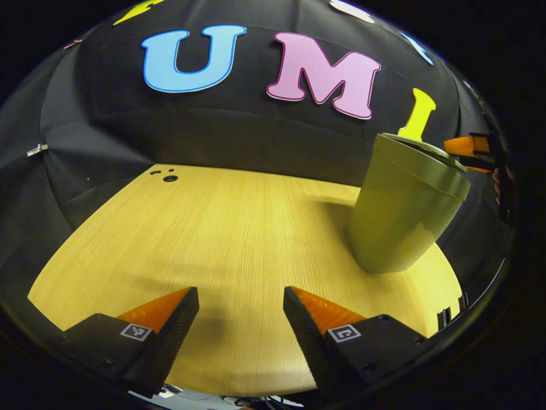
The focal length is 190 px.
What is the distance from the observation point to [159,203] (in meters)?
0.43

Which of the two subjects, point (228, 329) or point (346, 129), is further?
point (346, 129)

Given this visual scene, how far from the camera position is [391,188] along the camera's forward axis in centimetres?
28.5

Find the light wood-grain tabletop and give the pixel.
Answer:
(228, 240)

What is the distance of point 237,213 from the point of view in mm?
462

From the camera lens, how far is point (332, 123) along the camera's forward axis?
0.53 meters

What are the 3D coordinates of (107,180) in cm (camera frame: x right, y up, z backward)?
(-65.2, 12.2, -50.1)

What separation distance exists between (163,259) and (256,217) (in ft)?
0.83

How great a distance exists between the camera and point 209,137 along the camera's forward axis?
551 mm

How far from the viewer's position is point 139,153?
0.55m

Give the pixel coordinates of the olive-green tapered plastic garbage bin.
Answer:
(402, 208)

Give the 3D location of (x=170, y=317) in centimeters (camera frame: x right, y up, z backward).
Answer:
(-6.1, -8.3, -8.2)

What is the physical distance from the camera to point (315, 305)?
0.11 metres

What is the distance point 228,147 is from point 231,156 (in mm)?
42

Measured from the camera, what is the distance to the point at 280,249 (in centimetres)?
38.1

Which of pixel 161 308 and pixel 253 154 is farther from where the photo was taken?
pixel 253 154

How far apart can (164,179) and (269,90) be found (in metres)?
0.48

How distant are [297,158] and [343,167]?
0.18 m

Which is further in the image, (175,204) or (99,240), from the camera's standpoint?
(175,204)

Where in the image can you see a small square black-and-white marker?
(344, 333)
